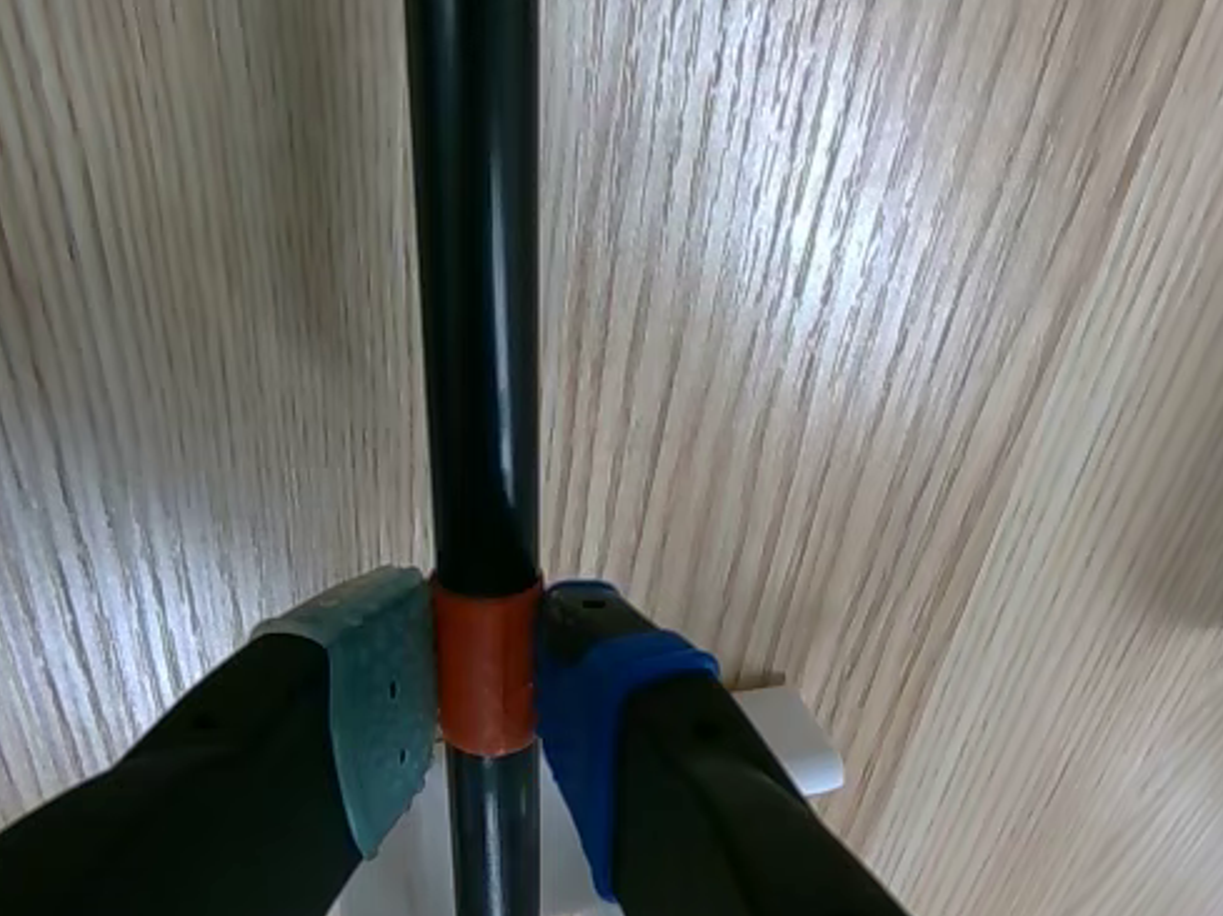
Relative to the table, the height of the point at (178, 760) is 2.4 in.
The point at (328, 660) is 1.9 in above the table.
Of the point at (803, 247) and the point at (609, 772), the point at (609, 772) is higher.
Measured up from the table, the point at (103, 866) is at 2.8 in.
